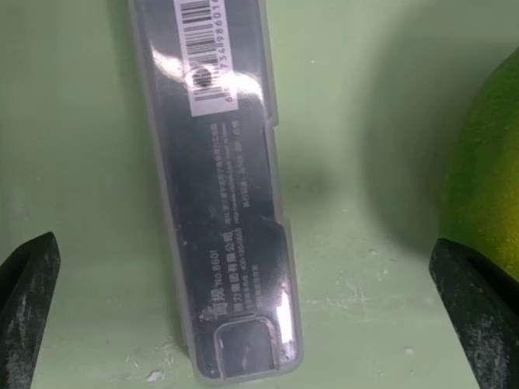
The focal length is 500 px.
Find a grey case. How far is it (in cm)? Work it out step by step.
Location: (216, 187)
Edges: (161, 186), (275, 171)
Span in pixels = √((275 - 161)² + (186 - 171)²) = 115 px
Real span ≈ 3.3 cm
Depth = focal length · real span / span in pixels = 500 · 3.3 / 115 = 14.3 cm
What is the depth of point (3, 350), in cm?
8.6
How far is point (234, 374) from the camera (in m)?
0.159
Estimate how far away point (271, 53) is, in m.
0.138
